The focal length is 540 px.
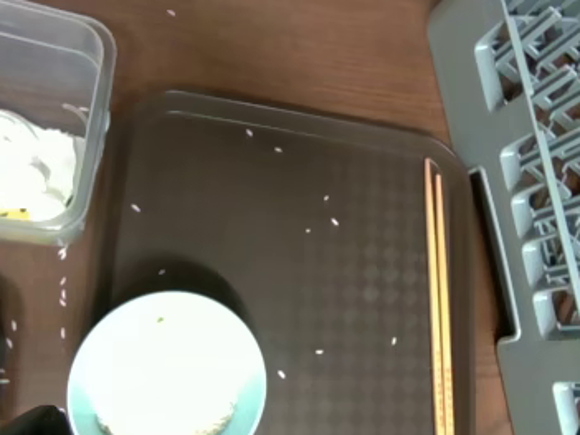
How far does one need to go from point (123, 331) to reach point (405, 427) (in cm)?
22.7

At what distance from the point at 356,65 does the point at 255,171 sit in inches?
5.62

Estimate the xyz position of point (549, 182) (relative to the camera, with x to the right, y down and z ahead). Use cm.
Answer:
(19.3, -2.6, 38.8)

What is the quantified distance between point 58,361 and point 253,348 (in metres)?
0.132

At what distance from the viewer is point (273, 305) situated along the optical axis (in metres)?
0.412

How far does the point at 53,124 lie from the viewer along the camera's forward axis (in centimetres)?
40.2

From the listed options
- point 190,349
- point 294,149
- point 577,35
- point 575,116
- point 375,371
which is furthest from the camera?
point 575,116

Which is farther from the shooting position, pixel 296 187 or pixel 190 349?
pixel 296 187

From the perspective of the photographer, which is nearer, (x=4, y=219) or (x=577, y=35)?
(x=4, y=219)

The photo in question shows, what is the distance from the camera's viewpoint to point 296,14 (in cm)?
48.4

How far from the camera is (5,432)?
0.081 m

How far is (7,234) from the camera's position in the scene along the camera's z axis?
1.199 feet

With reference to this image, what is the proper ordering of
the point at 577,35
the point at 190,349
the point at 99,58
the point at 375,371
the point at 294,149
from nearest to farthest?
1. the point at 99,58
2. the point at 190,349
3. the point at 375,371
4. the point at 294,149
5. the point at 577,35

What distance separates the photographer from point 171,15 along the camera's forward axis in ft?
1.487

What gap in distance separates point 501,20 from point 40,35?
1.089ft

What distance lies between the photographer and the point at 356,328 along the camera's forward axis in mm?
423

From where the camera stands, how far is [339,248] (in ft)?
1.431

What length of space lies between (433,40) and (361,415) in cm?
34.5

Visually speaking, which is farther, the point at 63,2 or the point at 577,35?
the point at 577,35

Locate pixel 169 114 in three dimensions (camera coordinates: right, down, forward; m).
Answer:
(-0.093, -0.079, 0.428)

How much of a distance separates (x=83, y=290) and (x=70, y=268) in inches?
0.70

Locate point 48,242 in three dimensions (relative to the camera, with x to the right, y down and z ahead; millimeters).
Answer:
(-165, 18, 381)

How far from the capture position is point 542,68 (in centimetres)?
53.1
